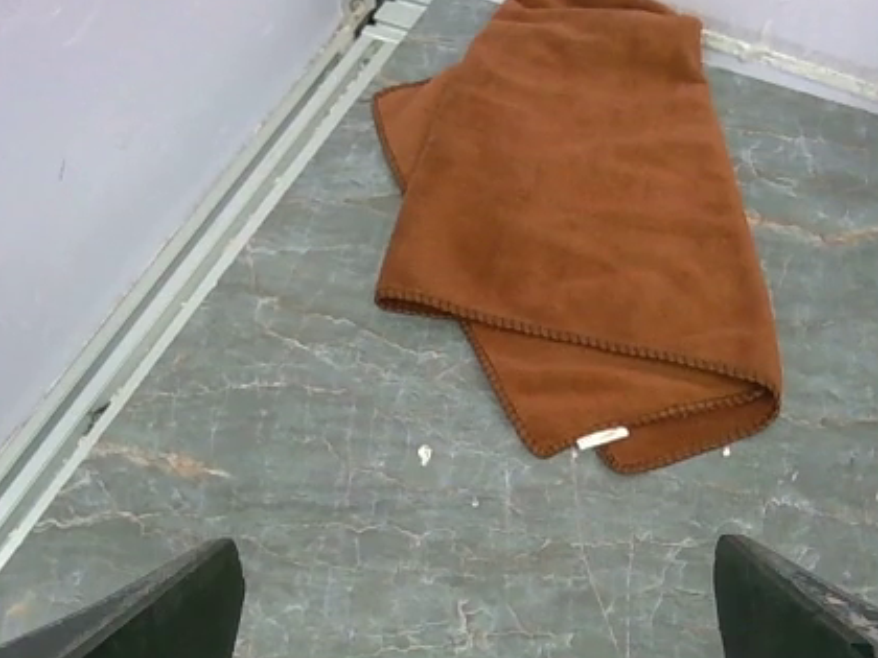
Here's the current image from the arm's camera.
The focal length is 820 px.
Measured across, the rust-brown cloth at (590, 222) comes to 0.204 meters.
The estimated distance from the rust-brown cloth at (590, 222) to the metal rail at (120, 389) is 0.259 meters.
